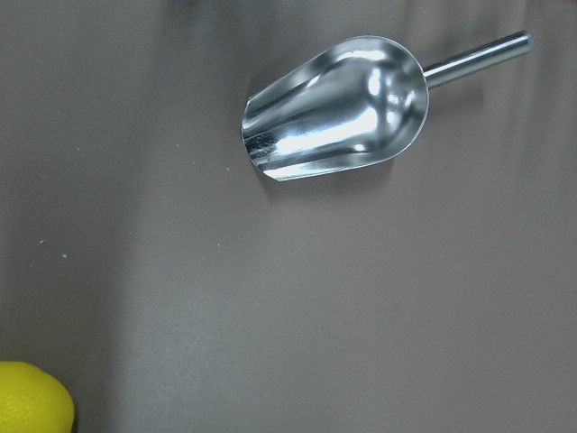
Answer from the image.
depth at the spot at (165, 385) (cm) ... 34.2
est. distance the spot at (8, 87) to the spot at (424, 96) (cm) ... 31.6
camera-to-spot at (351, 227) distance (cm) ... 36.6
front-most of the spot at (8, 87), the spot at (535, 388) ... spot at (8, 87)
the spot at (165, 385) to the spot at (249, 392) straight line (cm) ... 7.0
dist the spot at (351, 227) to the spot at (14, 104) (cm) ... 28.2
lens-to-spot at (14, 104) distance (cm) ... 31.1
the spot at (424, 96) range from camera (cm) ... 32.8
